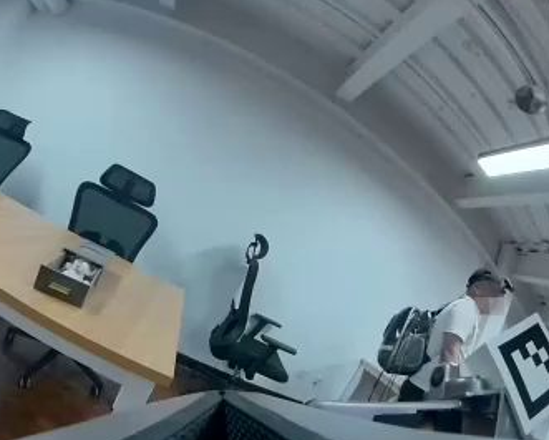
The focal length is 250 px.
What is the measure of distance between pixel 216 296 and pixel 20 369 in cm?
144.2

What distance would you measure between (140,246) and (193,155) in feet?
2.960

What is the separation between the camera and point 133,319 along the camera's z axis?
0.485m

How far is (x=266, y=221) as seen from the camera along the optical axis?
2094 mm

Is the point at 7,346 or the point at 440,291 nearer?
the point at 7,346

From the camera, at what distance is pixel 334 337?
2.205 meters

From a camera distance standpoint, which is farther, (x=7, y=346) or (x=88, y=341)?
(x=7, y=346)

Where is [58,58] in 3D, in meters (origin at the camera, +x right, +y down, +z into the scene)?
(-1.783, -1.579, 1.605)

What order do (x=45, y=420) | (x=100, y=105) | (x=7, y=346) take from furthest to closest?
(x=100, y=105), (x=7, y=346), (x=45, y=420)

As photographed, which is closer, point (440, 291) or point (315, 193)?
point (315, 193)

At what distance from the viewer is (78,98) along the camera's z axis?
65.64 inches

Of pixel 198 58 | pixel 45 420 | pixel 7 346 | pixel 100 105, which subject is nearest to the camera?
pixel 45 420

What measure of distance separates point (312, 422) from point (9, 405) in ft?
4.341

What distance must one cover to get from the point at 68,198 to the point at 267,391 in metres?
2.384

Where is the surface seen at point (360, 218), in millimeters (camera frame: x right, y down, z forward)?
(802, -28, 2379)

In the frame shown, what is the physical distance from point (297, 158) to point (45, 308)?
212.6cm

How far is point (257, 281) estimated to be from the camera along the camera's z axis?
2.017 meters

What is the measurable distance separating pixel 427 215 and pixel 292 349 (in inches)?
85.08

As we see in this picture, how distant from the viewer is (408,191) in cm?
259.7

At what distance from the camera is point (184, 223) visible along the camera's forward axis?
188.3 cm

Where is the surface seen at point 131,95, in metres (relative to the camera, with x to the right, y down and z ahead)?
(-1.117, -1.093, 1.823)

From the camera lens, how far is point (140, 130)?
1828mm

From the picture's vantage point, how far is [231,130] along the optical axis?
206.8 centimetres
